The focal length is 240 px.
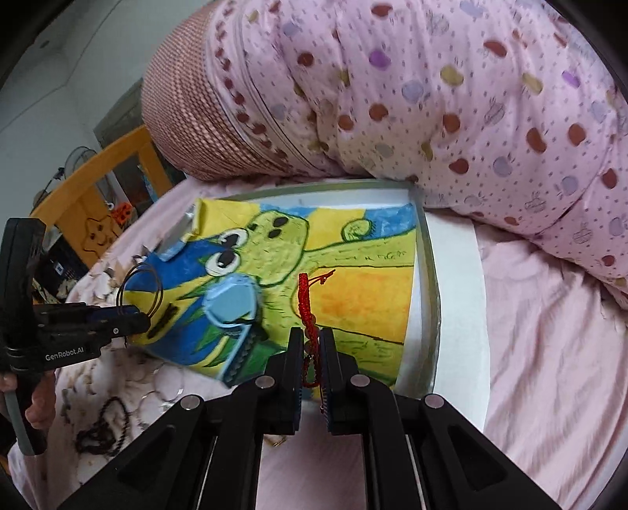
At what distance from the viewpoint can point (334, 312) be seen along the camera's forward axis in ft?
0.71

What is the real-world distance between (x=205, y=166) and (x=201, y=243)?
6.43 inches

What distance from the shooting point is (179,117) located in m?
0.28

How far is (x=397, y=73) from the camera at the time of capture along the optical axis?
0.14 meters

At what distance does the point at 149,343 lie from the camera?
0.24m

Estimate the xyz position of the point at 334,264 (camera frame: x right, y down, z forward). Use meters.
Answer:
(0.026, -0.009, 0.253)

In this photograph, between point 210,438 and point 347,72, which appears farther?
point 347,72

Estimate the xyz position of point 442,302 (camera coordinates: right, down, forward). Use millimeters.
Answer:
(121, 27, 196)

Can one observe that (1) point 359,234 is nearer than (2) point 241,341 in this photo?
No

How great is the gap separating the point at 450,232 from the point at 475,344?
13.6 cm

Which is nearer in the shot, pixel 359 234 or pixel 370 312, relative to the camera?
pixel 370 312

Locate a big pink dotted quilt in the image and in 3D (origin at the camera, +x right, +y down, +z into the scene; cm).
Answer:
(431, 97), at (10.0, -14.4, 14.0)

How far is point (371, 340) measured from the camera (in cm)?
18.8

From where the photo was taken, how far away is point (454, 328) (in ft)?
0.58

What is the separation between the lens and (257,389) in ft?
0.24

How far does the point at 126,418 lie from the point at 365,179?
1.368ft

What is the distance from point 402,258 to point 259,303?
148 mm

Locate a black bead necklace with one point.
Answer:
(104, 427)

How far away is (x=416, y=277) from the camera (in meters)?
0.22

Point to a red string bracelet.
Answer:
(304, 297)
